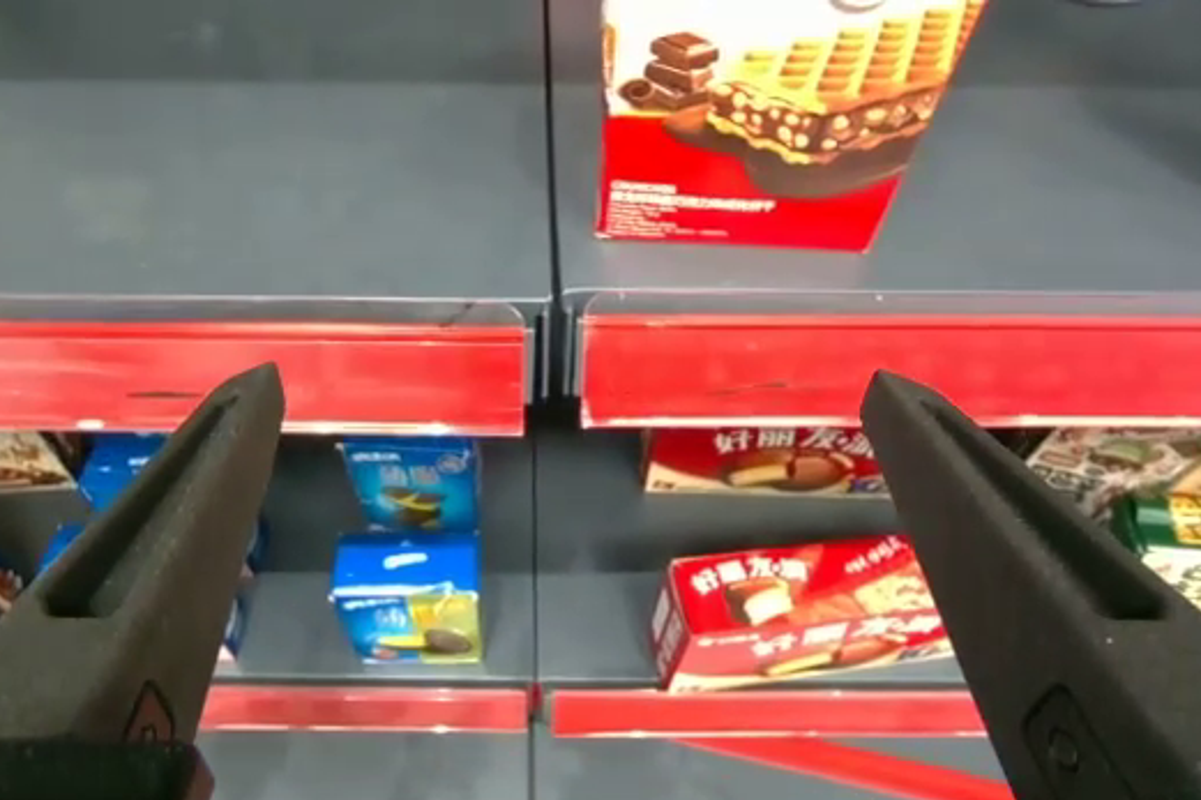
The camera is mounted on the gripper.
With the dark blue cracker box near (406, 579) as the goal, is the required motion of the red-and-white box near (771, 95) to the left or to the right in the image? left
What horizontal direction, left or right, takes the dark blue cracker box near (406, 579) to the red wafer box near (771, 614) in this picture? right
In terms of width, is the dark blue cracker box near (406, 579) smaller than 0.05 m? no
